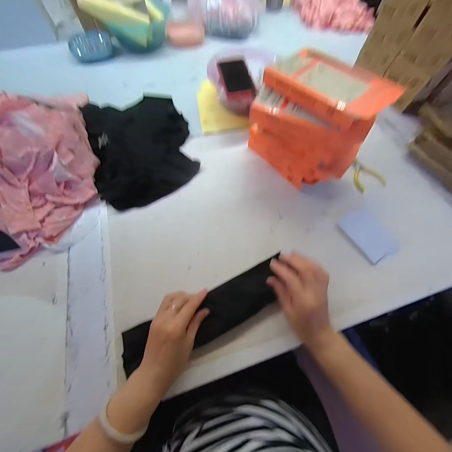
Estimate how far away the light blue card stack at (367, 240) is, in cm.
43.1
